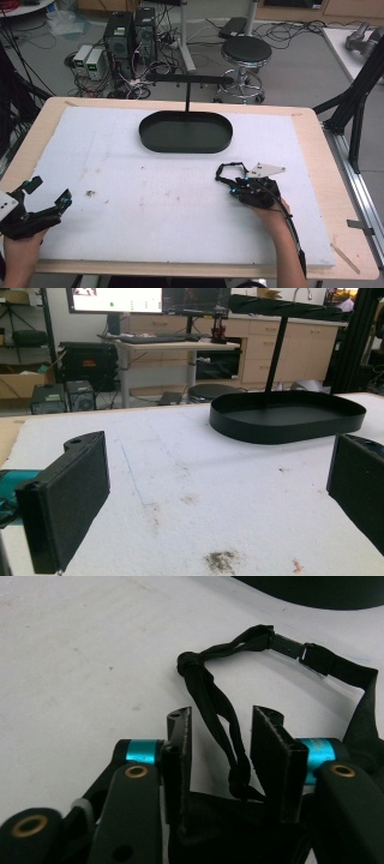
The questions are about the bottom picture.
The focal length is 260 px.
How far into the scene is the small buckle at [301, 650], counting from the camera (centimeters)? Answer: I'd estimate 13.6 centimeters.
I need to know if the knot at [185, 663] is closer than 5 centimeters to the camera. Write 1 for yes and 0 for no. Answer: 0
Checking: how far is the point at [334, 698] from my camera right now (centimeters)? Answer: The depth is 13.1 centimeters.
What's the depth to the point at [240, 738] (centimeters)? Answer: The point at [240, 738] sits about 11.1 centimeters away.
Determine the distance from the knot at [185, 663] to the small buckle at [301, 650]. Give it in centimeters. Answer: Around 6.2 centimeters.
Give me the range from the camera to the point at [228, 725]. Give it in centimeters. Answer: I'd say 12.1 centimeters.
